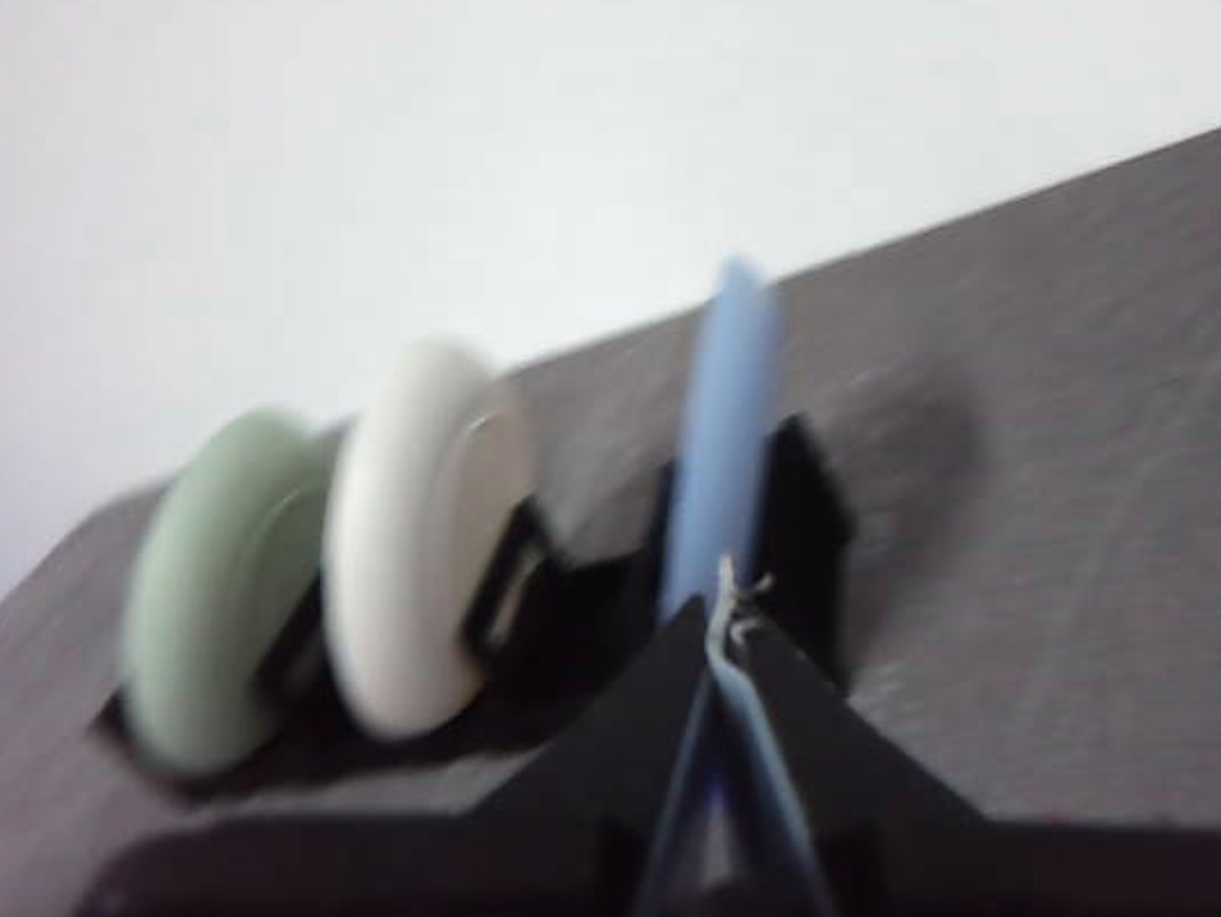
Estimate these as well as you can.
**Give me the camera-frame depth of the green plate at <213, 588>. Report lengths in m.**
~0.489 m.

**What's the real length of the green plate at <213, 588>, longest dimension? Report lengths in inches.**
~7.2 in.

